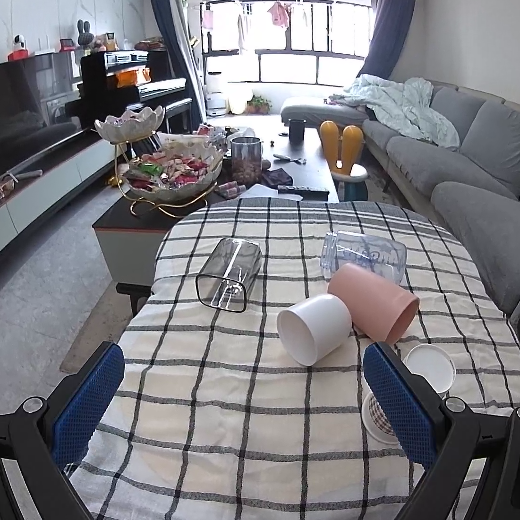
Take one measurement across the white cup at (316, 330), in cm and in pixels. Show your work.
Real size ≈ 6.1 cm
Edge pixels: (302, 301), (328, 353)
Size in the image = sqrt((328 - 302)^2 + (353 - 301)^2) = 58 px
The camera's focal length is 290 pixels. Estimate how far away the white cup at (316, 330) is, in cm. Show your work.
Depth = focal length * real size / size in the image = 290 * 6.1 / 58 = 30.5 cm
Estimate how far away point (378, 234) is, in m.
0.512
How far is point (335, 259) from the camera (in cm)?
39.2
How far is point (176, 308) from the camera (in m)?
0.380
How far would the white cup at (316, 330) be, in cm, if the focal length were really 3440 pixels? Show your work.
Depth = focal length * real size / size in the image = 3440 * 6.1 / 58 = 361.8 cm
